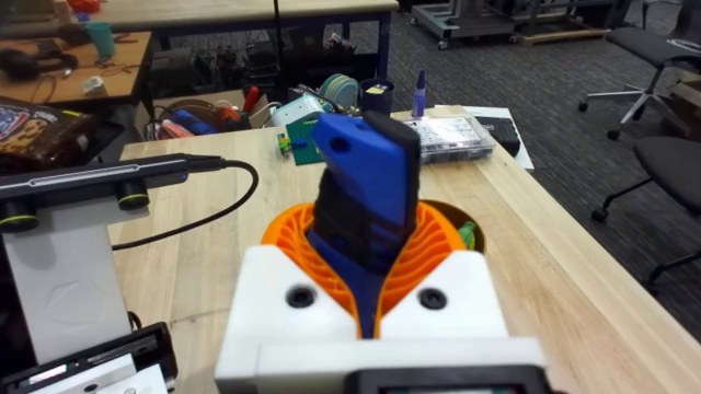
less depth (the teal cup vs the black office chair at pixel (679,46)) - The teal cup
